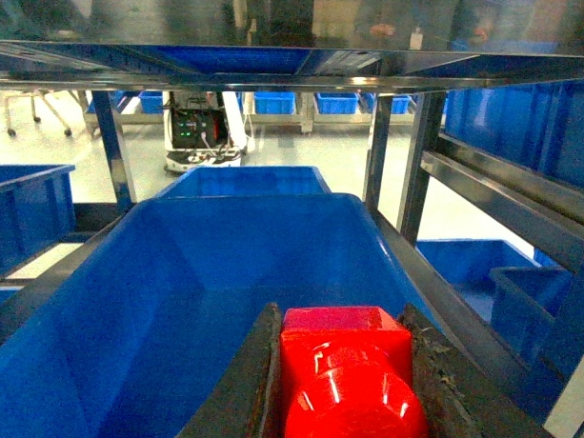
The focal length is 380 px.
1. Estimate the camera's range to the red block at (347, 369).
a: 1.8 in
b: 2.9 in
b
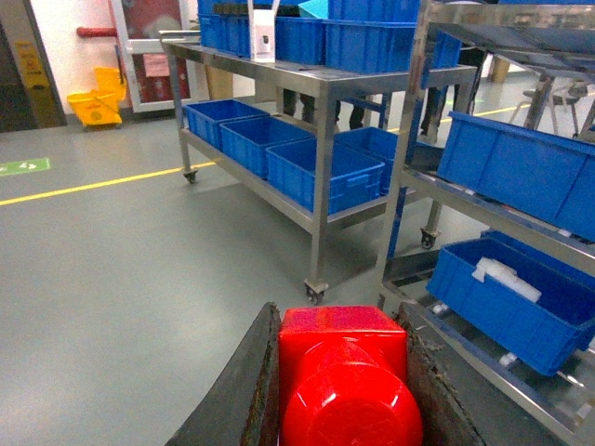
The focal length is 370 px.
2. Estimate the camera's range to the red block at (345, 372).
a: 2.9 in
b: 5.9 in
a
